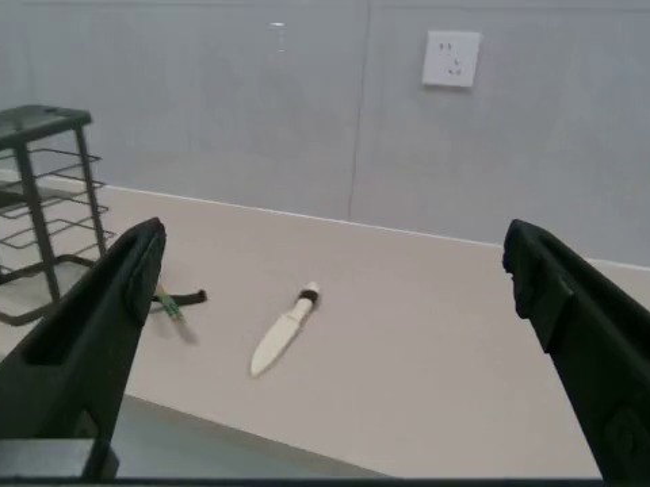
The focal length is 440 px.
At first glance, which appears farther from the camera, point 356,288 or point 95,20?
point 95,20

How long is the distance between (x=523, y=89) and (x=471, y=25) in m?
0.14

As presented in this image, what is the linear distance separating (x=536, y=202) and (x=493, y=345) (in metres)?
0.46

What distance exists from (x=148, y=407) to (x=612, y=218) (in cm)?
82.5

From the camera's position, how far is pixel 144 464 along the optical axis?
0.44 m

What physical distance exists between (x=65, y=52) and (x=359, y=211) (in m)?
0.76

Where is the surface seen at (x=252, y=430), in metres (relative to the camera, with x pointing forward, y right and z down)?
(0.378, -0.063, 0.162)

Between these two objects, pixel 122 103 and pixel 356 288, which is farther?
pixel 122 103

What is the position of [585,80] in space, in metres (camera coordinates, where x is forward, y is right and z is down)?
(0.750, 0.432, -0.272)

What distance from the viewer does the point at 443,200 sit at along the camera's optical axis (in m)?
0.88

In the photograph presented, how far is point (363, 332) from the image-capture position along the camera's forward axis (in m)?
0.48

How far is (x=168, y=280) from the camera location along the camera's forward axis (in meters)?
0.56

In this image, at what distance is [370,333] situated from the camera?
0.48 m

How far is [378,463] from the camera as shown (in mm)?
361

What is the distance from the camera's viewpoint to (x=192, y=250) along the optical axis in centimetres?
62.1

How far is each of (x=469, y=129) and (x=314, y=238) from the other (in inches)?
14.67

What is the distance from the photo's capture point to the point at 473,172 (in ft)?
2.78

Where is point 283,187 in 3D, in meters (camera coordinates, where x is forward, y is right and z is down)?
(0.954, -0.092, -0.121)

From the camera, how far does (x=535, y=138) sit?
0.80m

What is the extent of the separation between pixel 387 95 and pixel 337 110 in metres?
0.10

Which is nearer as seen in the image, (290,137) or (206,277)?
(206,277)
